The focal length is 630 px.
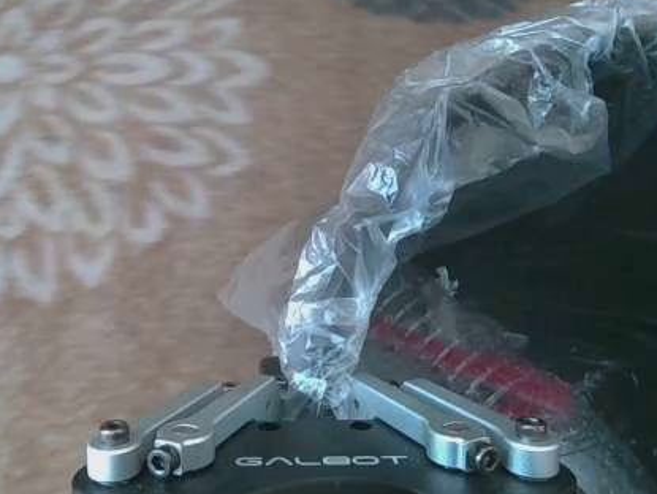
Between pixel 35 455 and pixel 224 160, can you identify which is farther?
pixel 224 160

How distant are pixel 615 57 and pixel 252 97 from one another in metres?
0.39

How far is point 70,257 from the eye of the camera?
18.13 inches

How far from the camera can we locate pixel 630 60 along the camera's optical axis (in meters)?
0.20

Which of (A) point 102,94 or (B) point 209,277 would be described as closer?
(B) point 209,277

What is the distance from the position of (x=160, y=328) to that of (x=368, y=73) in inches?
11.89

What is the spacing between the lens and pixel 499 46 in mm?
187

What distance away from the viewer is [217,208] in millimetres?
501

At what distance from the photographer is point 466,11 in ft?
2.08

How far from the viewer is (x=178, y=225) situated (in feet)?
1.60

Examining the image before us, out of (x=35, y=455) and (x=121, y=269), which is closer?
(x=35, y=455)

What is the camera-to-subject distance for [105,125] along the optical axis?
509 millimetres

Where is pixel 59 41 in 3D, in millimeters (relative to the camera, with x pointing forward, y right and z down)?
(531, -241, -184)

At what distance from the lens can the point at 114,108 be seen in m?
0.52

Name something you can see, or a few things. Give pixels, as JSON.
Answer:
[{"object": "red strip", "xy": [472, 376]}]

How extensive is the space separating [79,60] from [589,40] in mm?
463

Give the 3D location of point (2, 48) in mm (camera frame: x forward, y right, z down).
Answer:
(518, -287, -175)

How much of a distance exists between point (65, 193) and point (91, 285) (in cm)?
8.2
